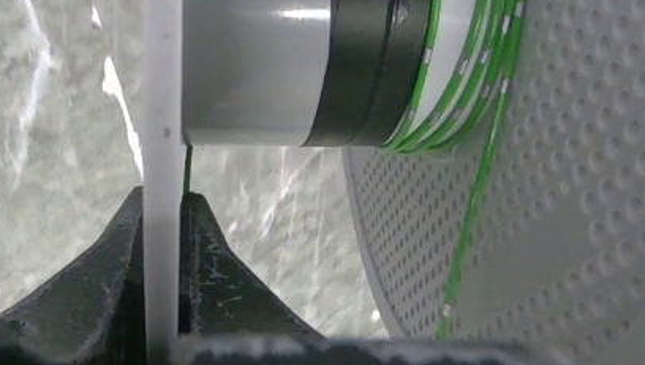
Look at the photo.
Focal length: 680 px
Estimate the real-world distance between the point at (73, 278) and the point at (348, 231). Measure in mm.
about 360 mm

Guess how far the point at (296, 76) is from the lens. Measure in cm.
about 12.3 cm

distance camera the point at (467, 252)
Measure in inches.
about 5.9 in

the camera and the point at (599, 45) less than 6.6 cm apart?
no

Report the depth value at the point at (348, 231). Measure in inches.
about 17.6 in

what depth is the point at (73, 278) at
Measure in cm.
about 9.2 cm

